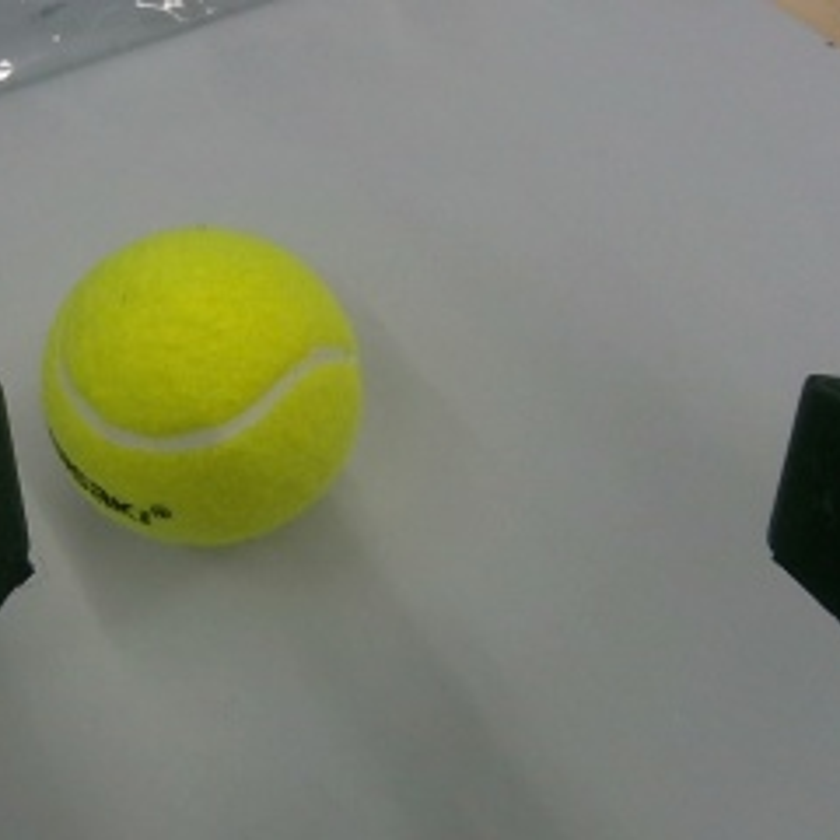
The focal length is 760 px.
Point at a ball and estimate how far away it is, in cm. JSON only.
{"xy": [201, 383], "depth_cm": 13.3}
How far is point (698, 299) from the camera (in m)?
0.226
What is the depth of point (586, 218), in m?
0.241
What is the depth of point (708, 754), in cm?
16.1
